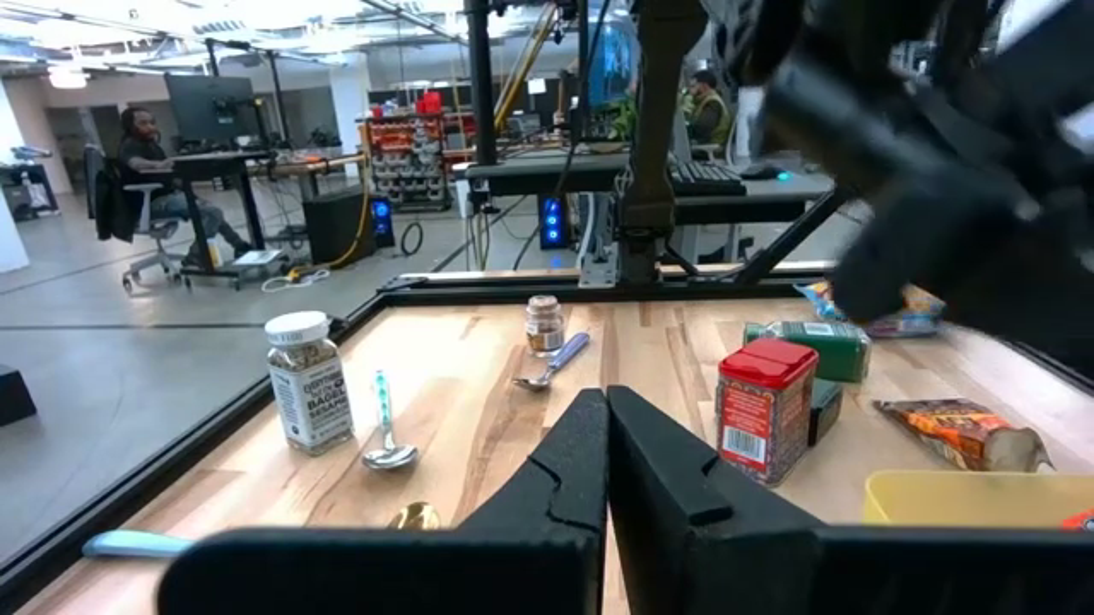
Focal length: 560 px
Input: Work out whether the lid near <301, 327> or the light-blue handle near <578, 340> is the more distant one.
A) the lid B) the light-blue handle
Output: B)
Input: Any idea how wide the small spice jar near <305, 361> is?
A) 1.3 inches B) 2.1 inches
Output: B)
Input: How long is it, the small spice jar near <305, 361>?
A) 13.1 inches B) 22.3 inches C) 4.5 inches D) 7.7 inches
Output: C)
